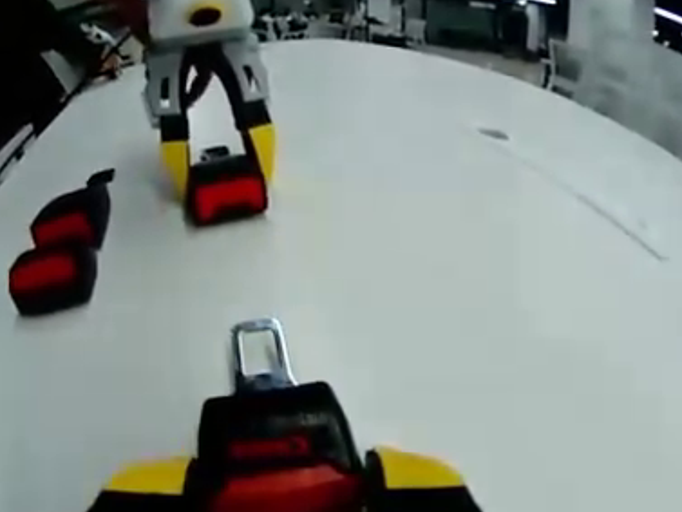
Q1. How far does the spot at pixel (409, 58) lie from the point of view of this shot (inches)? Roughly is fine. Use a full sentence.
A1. The z-distance from the camera to the spot at pixel (409, 58) is 41 inches.

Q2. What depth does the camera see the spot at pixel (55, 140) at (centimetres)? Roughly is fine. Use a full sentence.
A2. Seen from the camera, the spot at pixel (55, 140) lies at a depth of 47 centimetres.

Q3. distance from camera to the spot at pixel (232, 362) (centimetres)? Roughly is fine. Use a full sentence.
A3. The spot at pixel (232, 362) appears at a camera distance of 15 centimetres.

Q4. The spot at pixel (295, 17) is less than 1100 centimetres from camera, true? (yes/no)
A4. yes

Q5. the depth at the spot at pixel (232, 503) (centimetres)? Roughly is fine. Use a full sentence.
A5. The distance between the lens and the spot at pixel (232, 503) is 9 centimetres.

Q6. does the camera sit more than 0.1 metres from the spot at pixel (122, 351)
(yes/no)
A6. yes

